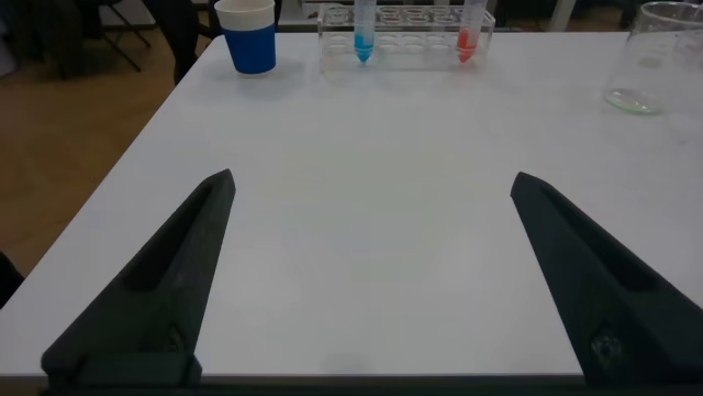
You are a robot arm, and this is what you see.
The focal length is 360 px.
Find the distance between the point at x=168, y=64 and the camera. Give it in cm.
232.4 cm.
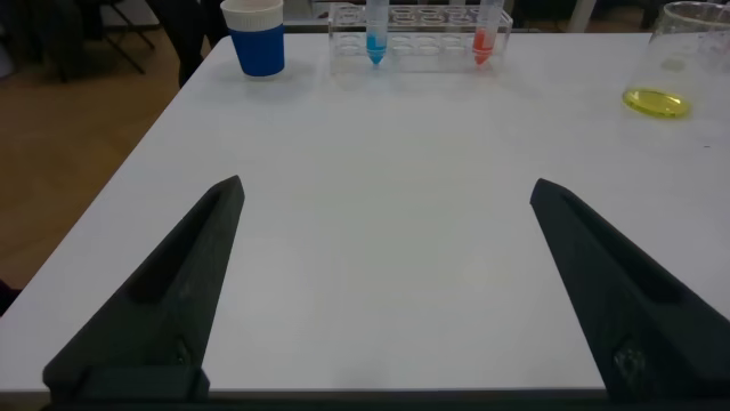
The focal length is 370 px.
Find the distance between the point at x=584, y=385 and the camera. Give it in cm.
21.3 cm.
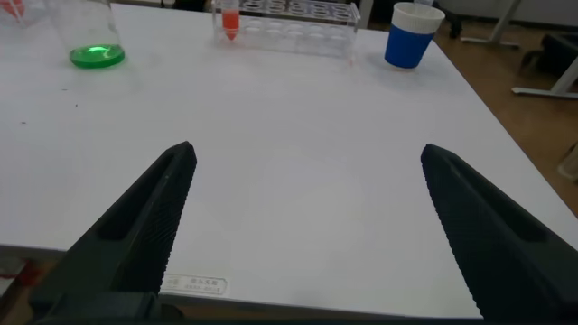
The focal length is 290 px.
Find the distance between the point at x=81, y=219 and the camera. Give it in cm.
24.8 cm.
